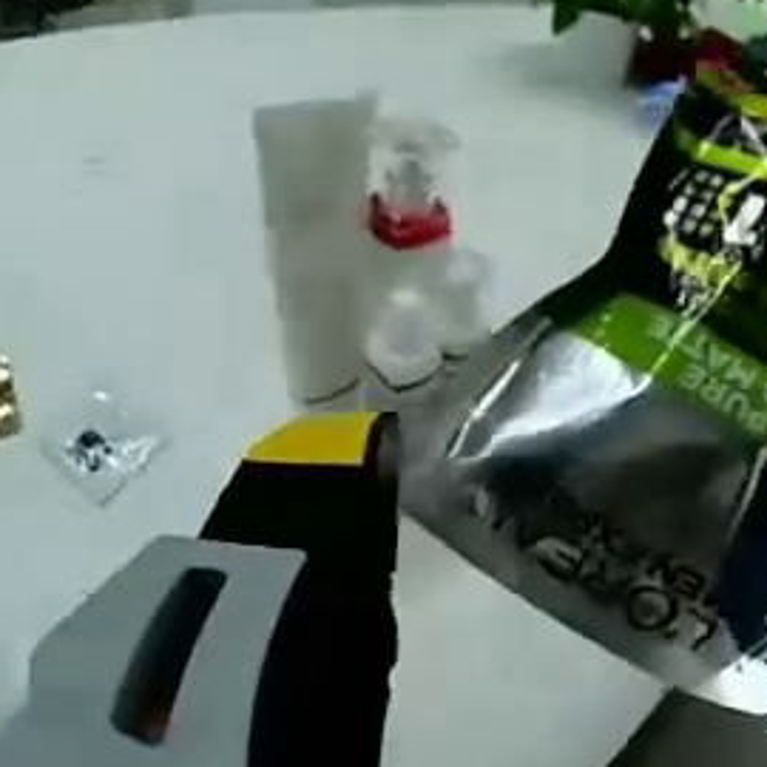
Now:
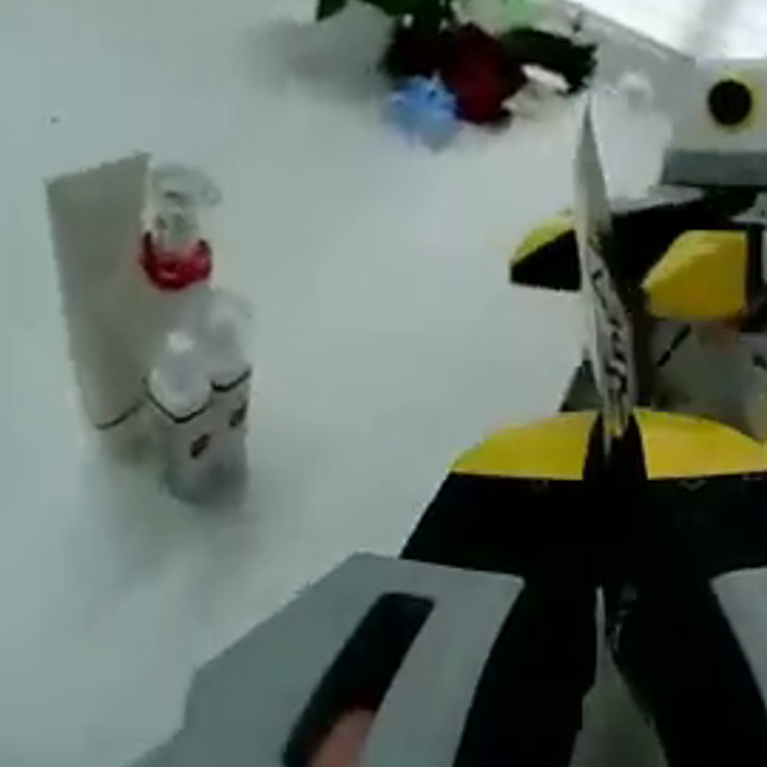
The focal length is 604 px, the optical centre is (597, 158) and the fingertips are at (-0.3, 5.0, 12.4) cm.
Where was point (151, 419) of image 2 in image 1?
[368, 392]
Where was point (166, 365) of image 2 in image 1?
[388, 324]
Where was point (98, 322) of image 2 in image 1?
[310, 283]
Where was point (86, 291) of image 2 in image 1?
[298, 234]
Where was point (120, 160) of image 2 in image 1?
[341, 100]
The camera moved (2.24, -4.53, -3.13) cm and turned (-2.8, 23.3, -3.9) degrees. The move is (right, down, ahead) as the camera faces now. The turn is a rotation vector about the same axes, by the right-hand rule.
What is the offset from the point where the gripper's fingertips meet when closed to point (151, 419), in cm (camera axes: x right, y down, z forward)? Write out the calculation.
Same point in image 1: (368, 392)
Lens distortion: too large to triangulate
Depth by eye: about 21.4 cm
Right of the camera: about -21.8 cm
Down from the camera: about 12.7 cm
From the fingertips = (right, down, depth) - fingertips = (-21.8, 12.7, 21.4) - (-0.3, 5.0, 12.4) = (-21.5, 7.7, 9.0) cm
Between the fingers? no
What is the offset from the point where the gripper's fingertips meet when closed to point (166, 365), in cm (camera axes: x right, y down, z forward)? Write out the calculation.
Same point in image 1: (388, 324)
Lens distortion: too large to triangulate
Depth by eye: about 20.8 cm
Right of the camera: about -19.4 cm
Down from the camera: about 9.3 cm
From the fingertips = (right, down, depth) - fingertips = (-19.4, 9.3, 20.8) - (-0.3, 5.0, 12.4) = (-19.1, 4.3, 8.4) cm
Between the fingers? no
